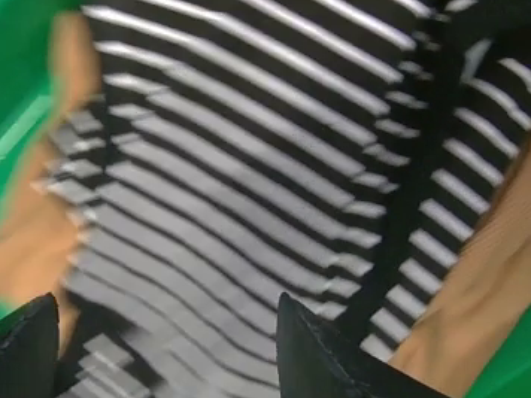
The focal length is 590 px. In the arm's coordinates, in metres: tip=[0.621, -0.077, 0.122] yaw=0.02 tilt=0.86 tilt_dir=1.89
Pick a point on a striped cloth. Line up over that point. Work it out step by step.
Striped cloth: at (333, 57)
Going straight down, the gripper lands at: (218, 286)
Offset right in the picture ~ 0.037 m
Offset up in the picture ~ 0.069 m
Picture right, in the arm's axes = (cos(yaw), sin(yaw)) = (cos(0.02), sin(0.02)) = (1.000, 0.020)
Picture up, in the arm's axes = (-sin(yaw), cos(yaw)) = (-0.020, 1.000)
Move = offset right * picture right + offset up * picture up = 0.037 * (1.000, 0.020) + 0.069 * (-0.020, 1.000) = (0.036, 0.070) m
Target = tip + move = (0.621, -0.077) + (0.036, 0.070) = (0.657, -0.007) m
Distance to move = sqrt(0.036**2 + 0.070**2) = 0.079 m
Already lined up (within 0.02 m)? 0.079 >= 0.02, so no
